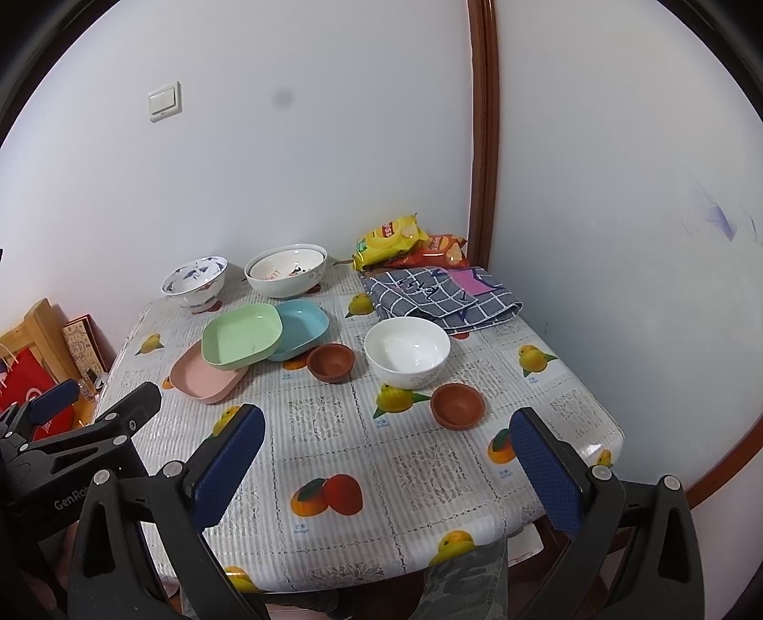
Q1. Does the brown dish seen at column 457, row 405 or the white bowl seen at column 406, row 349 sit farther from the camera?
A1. The white bowl.

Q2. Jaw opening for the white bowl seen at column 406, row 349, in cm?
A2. 12 cm.

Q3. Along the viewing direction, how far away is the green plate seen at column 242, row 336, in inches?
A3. 18 in.

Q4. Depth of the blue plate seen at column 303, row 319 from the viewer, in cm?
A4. 55 cm.

